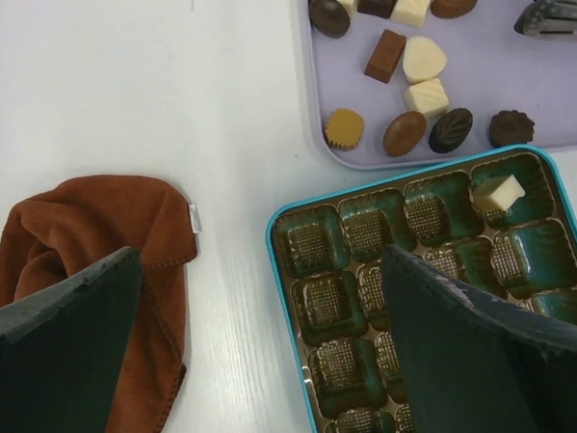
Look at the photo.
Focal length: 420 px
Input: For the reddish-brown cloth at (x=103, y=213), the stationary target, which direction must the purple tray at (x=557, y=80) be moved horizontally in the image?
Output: left
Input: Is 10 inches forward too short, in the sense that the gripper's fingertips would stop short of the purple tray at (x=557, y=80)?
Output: no
